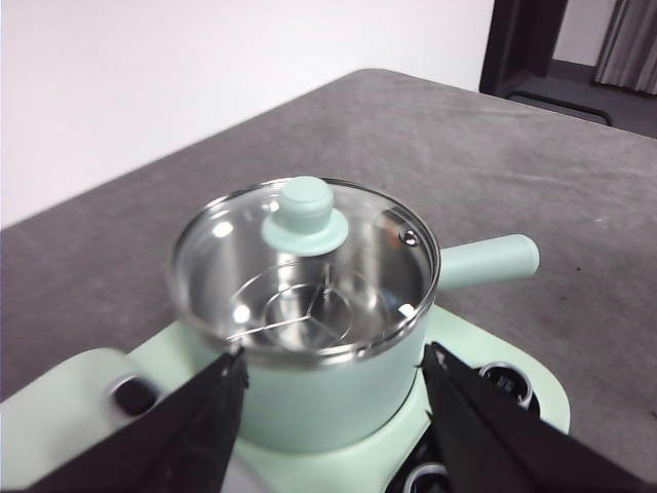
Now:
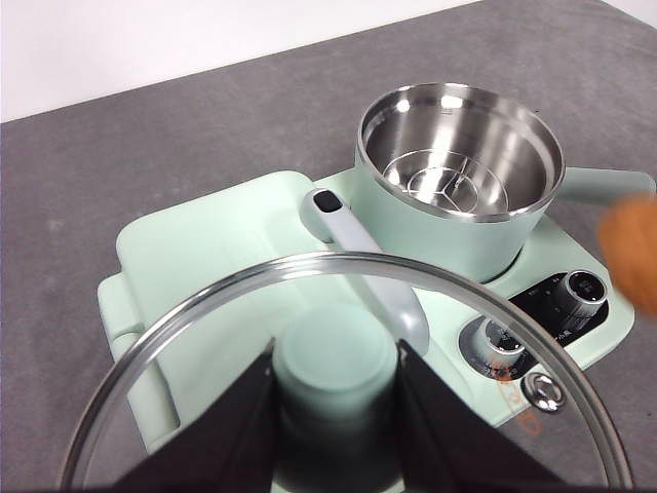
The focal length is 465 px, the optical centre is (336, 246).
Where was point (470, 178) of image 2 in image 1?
[337, 287]
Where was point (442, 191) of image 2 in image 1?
[307, 315]
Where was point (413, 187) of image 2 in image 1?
[271, 319]
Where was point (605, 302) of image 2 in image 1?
[532, 397]
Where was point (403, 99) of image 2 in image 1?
[224, 217]
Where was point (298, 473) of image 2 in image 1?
moved
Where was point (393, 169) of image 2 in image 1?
[238, 305]
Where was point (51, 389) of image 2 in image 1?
out of view
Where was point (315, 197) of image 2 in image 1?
[118, 393]
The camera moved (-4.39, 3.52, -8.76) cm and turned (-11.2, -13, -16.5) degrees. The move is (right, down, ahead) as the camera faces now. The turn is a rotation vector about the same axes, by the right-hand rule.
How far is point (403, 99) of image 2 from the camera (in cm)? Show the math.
Match in image 1: (224, 217)
Lens distortion: small
Without the rotation = (224, 217) rotated by (11.2, 13, 16.5) degrees = (355, 110)
Parallax in x = 355 - 403 = -48 px
Pixels from centre = 355 - 336 = 19 px
Depth = (focal length * move right - pixels from centre * move ahead) / parallax = (465 * (-4.39) - 19 * (-8.76)) / (-48) = (-2041.35 - (-166.44)) / (-48) = -1874.91 / (-48) = 39.1 cm
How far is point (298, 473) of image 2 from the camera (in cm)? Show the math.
Match in image 1: it moved, so can't triangulate
Depth by eye ≈ 10.9 cm
